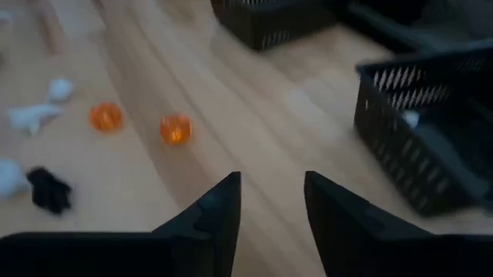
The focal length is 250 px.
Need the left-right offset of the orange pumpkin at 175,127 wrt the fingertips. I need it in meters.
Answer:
left 0.066 meters
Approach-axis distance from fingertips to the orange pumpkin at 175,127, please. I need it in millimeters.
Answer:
83 millimeters
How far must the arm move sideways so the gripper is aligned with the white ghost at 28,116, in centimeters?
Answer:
left 17.8 centimeters
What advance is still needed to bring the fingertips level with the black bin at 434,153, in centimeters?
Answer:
2.7 centimeters
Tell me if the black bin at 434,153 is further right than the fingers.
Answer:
yep
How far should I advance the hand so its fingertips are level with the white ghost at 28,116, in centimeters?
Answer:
8.5 centimeters
